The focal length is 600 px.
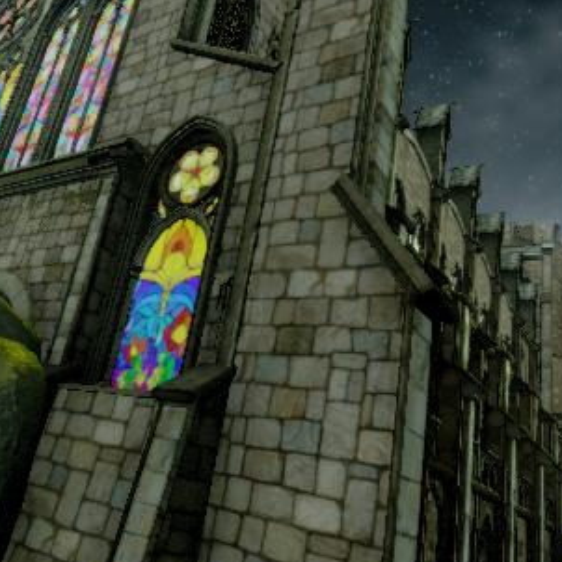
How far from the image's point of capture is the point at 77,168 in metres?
12.2

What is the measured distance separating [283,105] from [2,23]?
14875mm

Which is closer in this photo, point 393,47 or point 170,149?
point 393,47

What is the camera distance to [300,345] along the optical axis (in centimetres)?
830

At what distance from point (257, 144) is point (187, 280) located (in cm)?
434

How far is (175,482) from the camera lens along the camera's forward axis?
751 centimetres

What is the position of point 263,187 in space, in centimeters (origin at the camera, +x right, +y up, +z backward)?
(-32, 154, -967)

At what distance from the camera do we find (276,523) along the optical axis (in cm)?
750

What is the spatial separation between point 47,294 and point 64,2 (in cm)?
1051

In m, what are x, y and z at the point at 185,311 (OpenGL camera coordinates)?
(-2.22, -0.68, -13.38)

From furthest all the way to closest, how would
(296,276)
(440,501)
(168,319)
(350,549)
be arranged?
1. (440,501)
2. (168,319)
3. (296,276)
4. (350,549)

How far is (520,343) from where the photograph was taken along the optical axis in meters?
43.0

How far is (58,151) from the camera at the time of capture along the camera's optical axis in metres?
14.5

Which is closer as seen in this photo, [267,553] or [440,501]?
[267,553]

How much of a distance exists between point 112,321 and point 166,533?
4.25 metres

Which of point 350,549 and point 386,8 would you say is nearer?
point 350,549

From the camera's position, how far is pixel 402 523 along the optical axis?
7045 mm

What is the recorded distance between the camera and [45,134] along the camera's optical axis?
1426cm

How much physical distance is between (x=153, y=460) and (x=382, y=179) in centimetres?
525

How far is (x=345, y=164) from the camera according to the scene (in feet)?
30.0

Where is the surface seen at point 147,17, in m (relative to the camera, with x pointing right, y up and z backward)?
(-3.26, 6.45, -14.02)

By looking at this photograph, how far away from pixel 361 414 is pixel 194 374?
240cm

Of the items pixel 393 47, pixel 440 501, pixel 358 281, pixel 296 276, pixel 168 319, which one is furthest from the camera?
pixel 440 501
